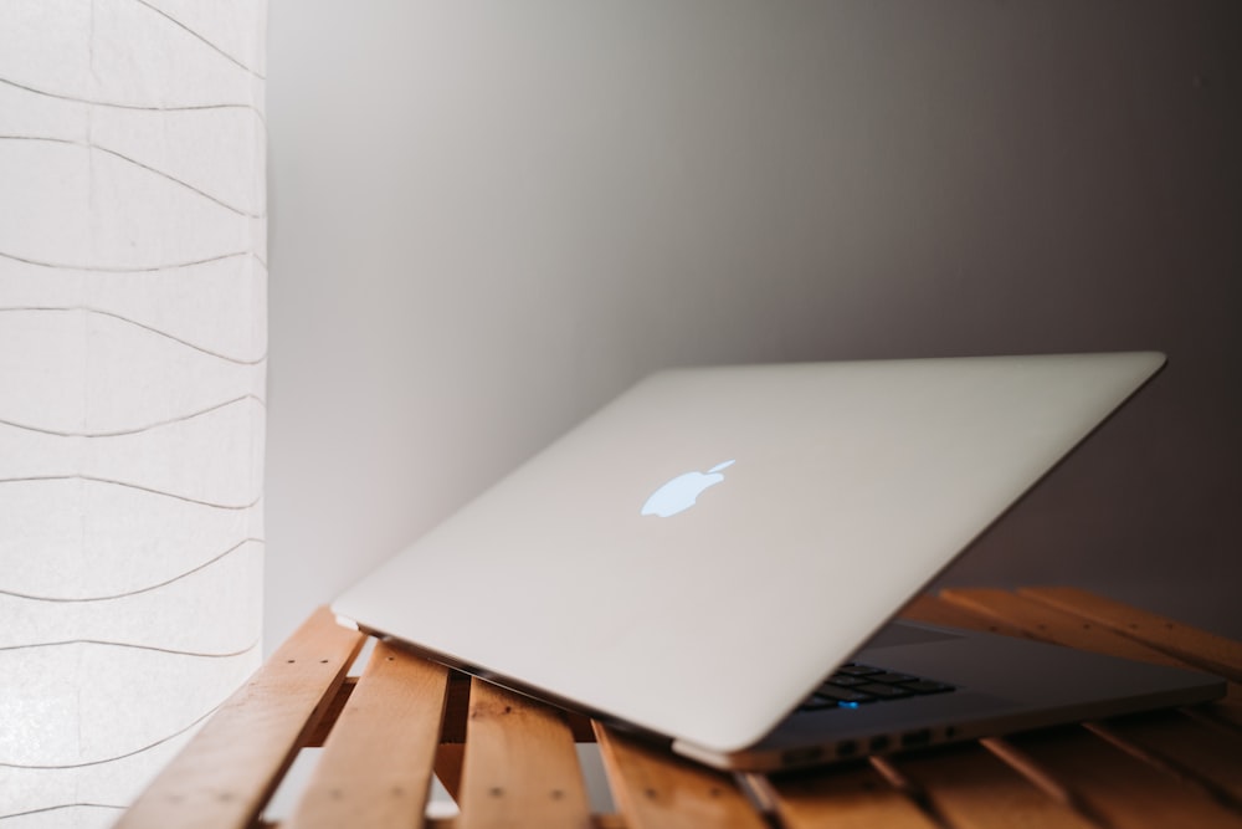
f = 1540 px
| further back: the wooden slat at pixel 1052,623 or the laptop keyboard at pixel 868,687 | the wooden slat |
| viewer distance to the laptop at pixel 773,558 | 0.619 m |
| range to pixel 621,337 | 1.003 m |
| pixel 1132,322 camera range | 1.029 m |
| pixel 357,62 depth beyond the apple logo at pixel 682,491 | 0.261 m |
